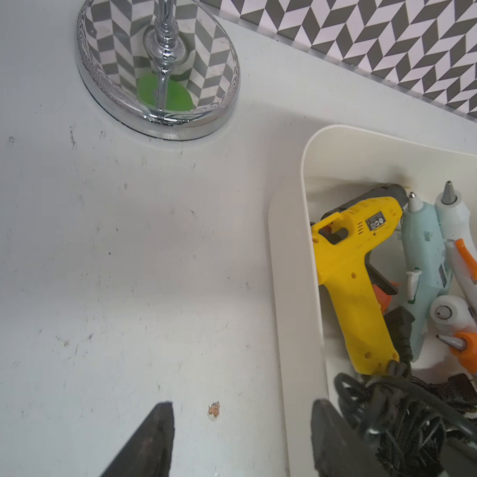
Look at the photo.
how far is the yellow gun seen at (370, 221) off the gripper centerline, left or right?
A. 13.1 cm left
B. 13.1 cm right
B
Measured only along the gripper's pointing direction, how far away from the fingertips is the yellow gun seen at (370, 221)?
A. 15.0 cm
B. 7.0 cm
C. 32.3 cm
A
